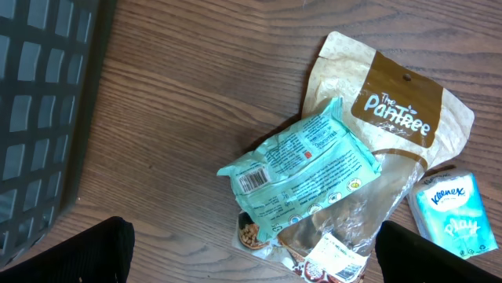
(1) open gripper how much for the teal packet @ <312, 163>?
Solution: about 7.4 cm
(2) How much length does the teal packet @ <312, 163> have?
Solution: about 11.4 cm
